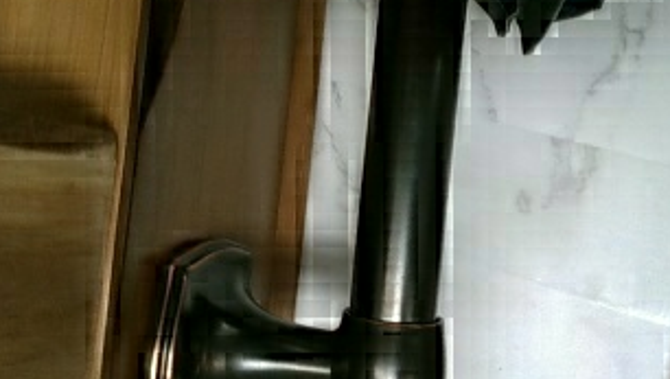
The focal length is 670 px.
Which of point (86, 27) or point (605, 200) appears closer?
point (86, 27)

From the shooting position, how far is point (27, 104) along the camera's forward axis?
0.116 m

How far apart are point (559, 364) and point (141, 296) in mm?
140

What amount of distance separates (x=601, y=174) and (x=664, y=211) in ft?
0.074

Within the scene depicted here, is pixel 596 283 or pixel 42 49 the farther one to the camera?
pixel 596 283

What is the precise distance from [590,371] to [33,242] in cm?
17.4

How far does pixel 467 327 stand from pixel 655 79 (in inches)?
3.97

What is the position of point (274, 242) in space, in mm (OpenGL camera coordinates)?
(-19, -16, -213)

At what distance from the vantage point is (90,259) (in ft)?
0.381

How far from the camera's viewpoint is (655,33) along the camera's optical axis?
0.209 m

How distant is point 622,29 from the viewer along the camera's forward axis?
211 mm

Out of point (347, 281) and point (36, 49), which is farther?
point (347, 281)

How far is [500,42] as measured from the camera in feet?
0.722

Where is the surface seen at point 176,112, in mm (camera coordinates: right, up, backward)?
(-33, 16, -142)

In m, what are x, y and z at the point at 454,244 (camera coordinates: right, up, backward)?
(0.040, -0.018, -0.224)

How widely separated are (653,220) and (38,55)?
7.08 inches

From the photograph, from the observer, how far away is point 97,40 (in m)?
0.121

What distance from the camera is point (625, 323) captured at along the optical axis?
212 millimetres

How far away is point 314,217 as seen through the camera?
0.234 metres

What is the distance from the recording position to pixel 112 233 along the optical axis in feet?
0.399
